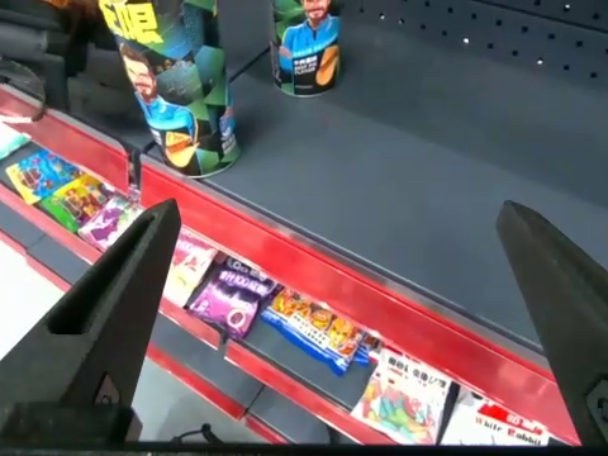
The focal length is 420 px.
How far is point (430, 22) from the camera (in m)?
0.448
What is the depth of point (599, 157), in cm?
34.7
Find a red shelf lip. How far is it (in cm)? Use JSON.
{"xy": [476, 361], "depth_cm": 26.0}
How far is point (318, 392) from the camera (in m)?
0.638
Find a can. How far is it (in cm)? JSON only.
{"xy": [304, 39], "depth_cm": 35.4}
